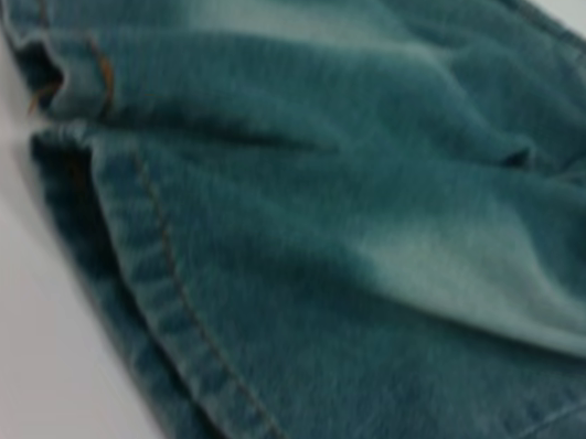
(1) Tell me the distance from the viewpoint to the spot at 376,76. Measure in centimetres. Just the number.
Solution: 33.3
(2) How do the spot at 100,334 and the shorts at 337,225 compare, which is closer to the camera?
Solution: spot at 100,334
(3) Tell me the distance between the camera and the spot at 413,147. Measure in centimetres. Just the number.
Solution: 33.2
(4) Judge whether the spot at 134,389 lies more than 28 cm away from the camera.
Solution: Nope.
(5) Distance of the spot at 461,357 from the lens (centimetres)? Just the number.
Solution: 27.4
